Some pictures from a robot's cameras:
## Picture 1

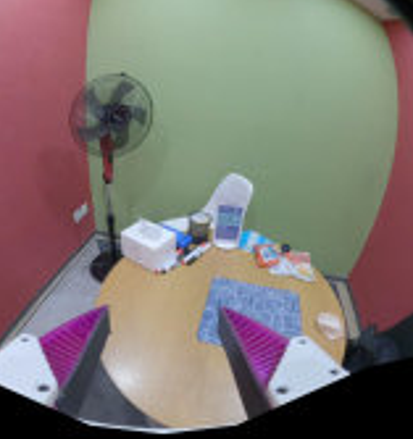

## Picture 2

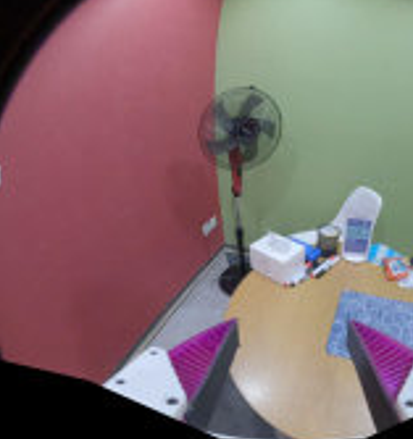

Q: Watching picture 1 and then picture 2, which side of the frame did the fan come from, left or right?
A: Left
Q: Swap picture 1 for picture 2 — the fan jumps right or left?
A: Right
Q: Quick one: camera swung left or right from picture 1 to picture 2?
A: Left
